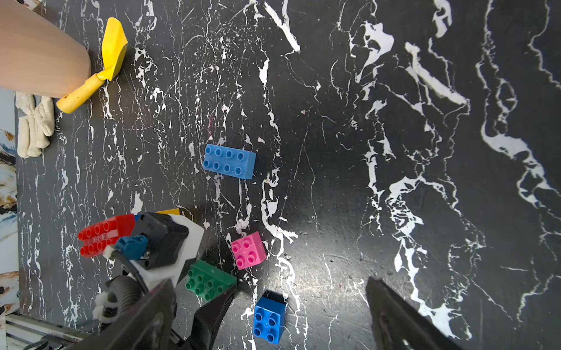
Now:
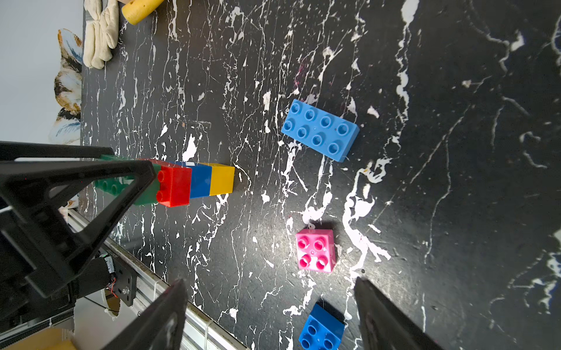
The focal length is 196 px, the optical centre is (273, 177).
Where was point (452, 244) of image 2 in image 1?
[326, 211]
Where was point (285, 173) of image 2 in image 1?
[216, 200]
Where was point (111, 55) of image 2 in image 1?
[49, 142]
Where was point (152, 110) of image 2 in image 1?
[97, 180]
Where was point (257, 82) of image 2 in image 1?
[182, 137]
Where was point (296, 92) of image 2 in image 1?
[211, 138]
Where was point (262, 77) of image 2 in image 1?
[185, 133]
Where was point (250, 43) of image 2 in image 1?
[171, 111]
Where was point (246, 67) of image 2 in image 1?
[172, 128]
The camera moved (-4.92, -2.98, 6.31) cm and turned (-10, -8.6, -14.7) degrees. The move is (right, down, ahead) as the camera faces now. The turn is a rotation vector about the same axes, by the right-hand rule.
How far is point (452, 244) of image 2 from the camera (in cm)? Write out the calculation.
Same point in image 1: (326, 211)
Lens distortion: small
With the camera's turn undone = (326, 211) rotated by (10, 8.6, 14.7) degrees = (351, 194)
Parallax in x = 351 − 452 = -101 px
Pixels from centre = 351 − 273 = 78 px
Depth = (focal length × move right − pixels from centre × move ahead) ÷ parallax = (196 × (-4.92) − 78 × 6.31) ÷ (-101) = (-964.32 − 492.18) ÷ (-101) = -1456.5 ÷ (-101) = 14.4 cm
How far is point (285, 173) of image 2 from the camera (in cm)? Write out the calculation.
Same point in image 1: (216, 200)
Lens distortion: small
With the camera's turn undone = (216, 200) rotated by (10, 8.6, 14.7) degrees = (247, 155)
Parallax in x = 247 − 285 = -38 px
Pixels from centre = 247 − 273 = -26 px
Depth = (focal length × move right − pixels from centre × move ahead) ÷ parallax = (196 × (-4.92) − (-26) × 6.31) ÷ (-38) = (-964.32 − (-164.06)) ÷ (-38) = -800.26 ÷ (-38) = 21.1 cm
